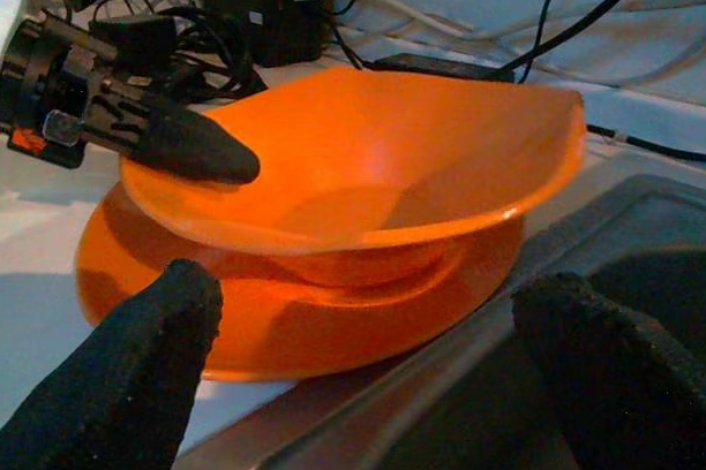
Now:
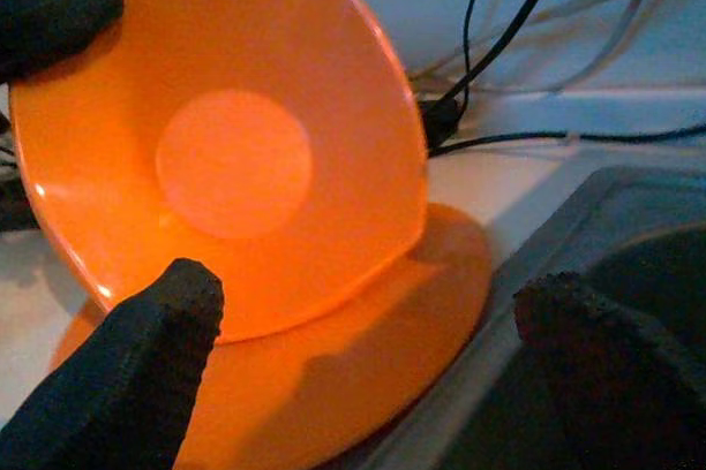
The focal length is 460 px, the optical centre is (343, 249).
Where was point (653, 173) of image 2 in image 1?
[689, 190]
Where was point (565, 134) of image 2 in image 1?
[613, 133]
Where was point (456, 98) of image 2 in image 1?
[515, 70]
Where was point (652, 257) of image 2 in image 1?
[668, 267]
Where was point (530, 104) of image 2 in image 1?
[586, 94]
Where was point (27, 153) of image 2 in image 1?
moved
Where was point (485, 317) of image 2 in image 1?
[505, 281]
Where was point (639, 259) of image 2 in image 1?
[656, 266]
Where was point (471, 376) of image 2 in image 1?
[483, 329]
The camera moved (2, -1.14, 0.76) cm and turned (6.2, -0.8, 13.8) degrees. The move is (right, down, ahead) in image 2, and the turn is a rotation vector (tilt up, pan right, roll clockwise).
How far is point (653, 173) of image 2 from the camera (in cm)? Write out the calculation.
Same point in image 1: (689, 190)
Lens distortion: small
Corrected for the turn = (689, 190) rotated by (-6.2, 0.8, -13.8) degrees = (675, 159)
Shift in x = 675 − 653 = 22 px
Pixels from centre = 675 − 343 = 332 px
Depth = (focal length × move right − pixels from centre × move ahead) ÷ shift = (460 × 2 − 332 × 0.76) ÷ 22 = (920 − 252.32) ÷ 22 = 667.68 ÷ 22 = 30.3 cm
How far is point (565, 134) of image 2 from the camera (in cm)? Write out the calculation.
Same point in image 1: (613, 133)
Lens distortion: small
Corrected for the turn = (613, 133) rotated by (-6.2, 0.8, -13.8) degrees = (585, 124)
Shift in x = 585 − 565 = 20 px
Pixels from centre = 585 − 343 = 242 px
Depth = (focal length × move right − pixels from centre × move ahead) ÷ shift = (460 × 2 − 242 × 0.76) ÷ 20 = (920 − 183.92) ÷ 20 = 736.08 ÷ 20 = 36.8 cm
